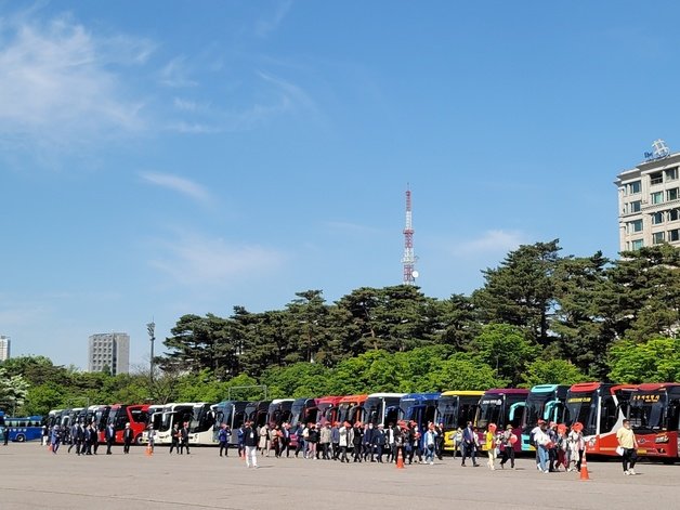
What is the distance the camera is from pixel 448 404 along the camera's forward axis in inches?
1694

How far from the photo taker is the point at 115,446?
6341 cm

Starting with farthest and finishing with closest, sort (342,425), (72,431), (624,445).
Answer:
1. (72,431)
2. (342,425)
3. (624,445)

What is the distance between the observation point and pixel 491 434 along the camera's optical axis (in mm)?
31531

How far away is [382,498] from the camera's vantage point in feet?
62.3

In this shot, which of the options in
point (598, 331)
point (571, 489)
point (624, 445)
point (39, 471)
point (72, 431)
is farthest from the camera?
point (598, 331)

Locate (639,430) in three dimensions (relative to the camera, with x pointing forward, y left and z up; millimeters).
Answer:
(34156, -11021, -6457)

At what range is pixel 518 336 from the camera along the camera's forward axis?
69000mm

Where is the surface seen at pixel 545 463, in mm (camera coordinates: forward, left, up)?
(28438, -6288, -6405)

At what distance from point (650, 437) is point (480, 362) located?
3438cm

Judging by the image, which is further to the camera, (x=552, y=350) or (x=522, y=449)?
(x=552, y=350)

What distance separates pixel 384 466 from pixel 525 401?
9448 millimetres

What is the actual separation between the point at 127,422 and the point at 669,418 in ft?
117

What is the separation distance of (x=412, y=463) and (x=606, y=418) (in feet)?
25.9

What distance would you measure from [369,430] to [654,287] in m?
34.4

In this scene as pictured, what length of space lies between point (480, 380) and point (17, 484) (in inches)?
1678

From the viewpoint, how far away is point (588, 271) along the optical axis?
7894cm

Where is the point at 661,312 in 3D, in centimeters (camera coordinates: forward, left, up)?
(6134, -2122, -379)

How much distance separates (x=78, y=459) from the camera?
41.9 meters

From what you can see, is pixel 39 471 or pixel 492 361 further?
pixel 492 361

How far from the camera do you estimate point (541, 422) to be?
2956 cm

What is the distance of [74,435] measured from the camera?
5206 cm

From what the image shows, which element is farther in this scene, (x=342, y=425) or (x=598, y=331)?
(x=598, y=331)
